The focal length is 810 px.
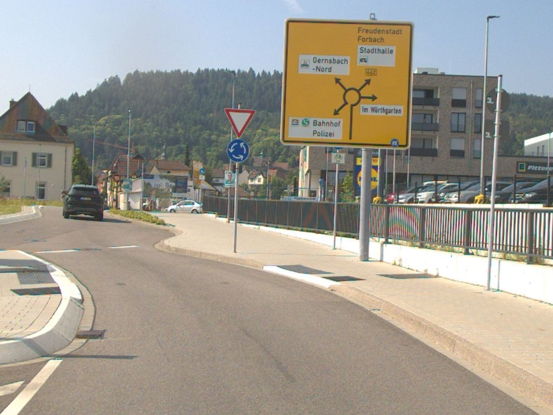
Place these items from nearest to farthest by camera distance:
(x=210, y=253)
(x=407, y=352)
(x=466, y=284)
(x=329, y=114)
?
(x=407, y=352) → (x=466, y=284) → (x=329, y=114) → (x=210, y=253)

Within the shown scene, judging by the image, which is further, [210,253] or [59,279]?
[210,253]

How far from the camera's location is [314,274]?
51.7 ft

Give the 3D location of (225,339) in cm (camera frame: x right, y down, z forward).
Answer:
(-56, 138, 882)

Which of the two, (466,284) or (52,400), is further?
(466,284)

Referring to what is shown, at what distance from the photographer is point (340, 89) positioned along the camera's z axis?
19.3m

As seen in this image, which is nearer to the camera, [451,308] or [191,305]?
[451,308]

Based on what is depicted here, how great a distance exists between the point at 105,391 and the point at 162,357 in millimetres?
1445

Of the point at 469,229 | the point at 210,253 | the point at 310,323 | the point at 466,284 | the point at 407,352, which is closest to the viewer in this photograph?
the point at 407,352

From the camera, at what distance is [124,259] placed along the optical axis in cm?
1904

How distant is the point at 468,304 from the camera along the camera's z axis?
11.0 meters

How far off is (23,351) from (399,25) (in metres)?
13.8

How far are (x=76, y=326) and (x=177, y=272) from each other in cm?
673

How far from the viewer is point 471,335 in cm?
848

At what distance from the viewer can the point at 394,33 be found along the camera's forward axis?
19.3m

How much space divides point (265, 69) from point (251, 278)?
5939 mm

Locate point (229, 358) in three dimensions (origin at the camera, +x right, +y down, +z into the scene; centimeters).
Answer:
(-46, 139, 780)

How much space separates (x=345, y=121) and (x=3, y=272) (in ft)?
28.1

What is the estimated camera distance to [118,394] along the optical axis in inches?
249

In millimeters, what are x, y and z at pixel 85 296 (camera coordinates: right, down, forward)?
(-2941, 1296, 12403)

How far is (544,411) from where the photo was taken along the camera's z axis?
598 centimetres

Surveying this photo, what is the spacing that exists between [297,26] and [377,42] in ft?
6.45

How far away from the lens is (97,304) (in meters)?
11.4
